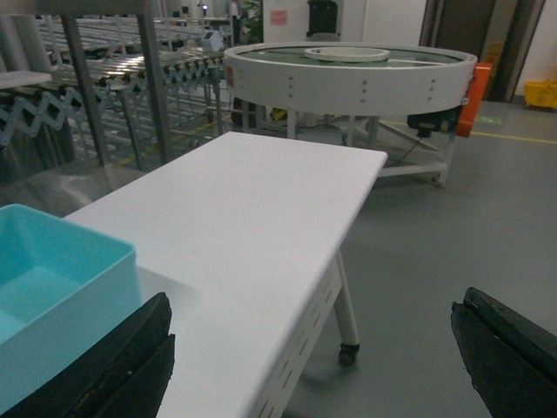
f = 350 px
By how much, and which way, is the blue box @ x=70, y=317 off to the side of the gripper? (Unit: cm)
20.2 left
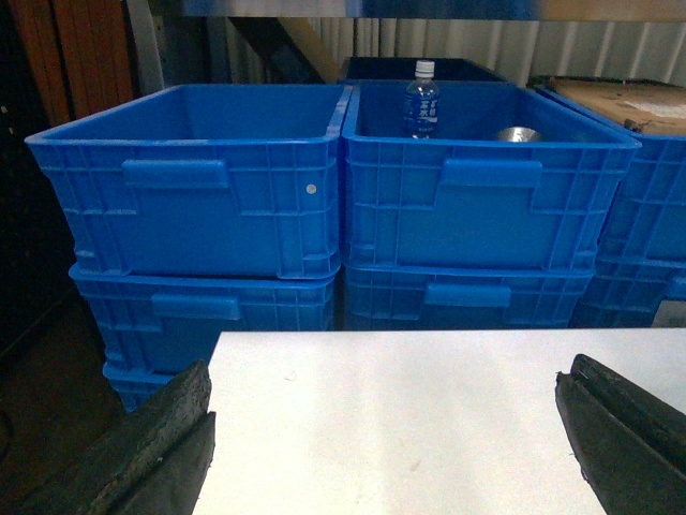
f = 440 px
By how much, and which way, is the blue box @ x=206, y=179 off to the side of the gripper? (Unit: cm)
14.8 left
